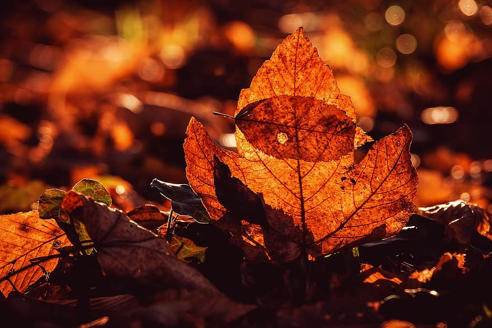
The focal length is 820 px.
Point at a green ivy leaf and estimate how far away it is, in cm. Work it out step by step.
Position in the image: (62, 216)
Opposite edges: (61, 227), (93, 179)
Size in pixels = √((93 − 61)² + (227 − 179)²) = 58 px
Real size ≈ 2.4 cm
Depth = focal length × real size ÷ size in pixels = 820 × 2.4 ÷ 58 = 33.9 cm
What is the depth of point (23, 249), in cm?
35.6
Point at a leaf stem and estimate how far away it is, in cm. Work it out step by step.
Position in the image: (169, 226)
Opposite edges: (168, 241), (171, 207)
Size in pixels = √((171 − 168)² + (241 − 207)²) = 34 px
Real size ≈ 1.5 cm
Depth = focal length × real size ÷ size in pixels = 820 × 1.5 ÷ 34 = 36.2 cm
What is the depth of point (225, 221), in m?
0.339
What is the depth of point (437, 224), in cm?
38.0
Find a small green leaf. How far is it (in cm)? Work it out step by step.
Position in the image: (183, 200)
Opposite edges: (154, 179), (209, 220)
Size in pixels = √((209 − 154)² + (220 − 179)²) = 69 px
Real size ≈ 3.0 cm
Depth = focal length × real size ÷ size in pixels = 820 × 3.0 ÷ 69 = 35.7 cm
